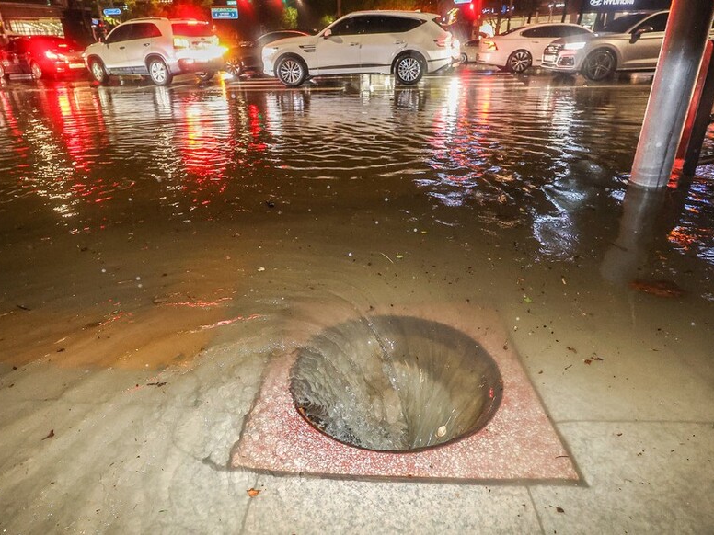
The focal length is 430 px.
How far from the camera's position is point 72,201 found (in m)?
4.55

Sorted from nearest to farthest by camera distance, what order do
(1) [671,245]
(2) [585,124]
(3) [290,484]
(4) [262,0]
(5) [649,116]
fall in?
1. (3) [290,484]
2. (1) [671,245]
3. (5) [649,116]
4. (2) [585,124]
5. (4) [262,0]

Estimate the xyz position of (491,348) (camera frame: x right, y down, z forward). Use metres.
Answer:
(0.73, 0.44, 2.25)

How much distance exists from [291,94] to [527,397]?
11549 millimetres

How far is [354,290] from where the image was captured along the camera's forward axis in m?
2.84

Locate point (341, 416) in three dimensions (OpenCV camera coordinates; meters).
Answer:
(-0.07, 0.78, 2.25)

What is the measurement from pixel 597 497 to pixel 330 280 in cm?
196

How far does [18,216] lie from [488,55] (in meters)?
15.5

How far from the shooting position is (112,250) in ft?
11.6

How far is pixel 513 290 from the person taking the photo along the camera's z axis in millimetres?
2735

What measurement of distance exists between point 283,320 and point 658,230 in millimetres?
3187

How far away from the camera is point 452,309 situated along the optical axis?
102 inches

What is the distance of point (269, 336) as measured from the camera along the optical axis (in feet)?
7.94

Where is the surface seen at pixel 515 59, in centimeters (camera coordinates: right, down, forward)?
(568, -743, 1491)

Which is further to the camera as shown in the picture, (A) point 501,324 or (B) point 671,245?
(B) point 671,245

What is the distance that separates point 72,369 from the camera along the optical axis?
2279 millimetres

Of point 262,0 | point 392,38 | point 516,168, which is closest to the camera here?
point 516,168

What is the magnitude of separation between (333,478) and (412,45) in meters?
12.5

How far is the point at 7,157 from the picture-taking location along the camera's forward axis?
20.7 ft

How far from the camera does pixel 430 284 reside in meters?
2.86

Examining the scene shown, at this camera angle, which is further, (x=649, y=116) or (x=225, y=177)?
(x=225, y=177)

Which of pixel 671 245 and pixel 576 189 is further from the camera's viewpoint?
pixel 576 189

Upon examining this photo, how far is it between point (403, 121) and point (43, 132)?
6.20 m
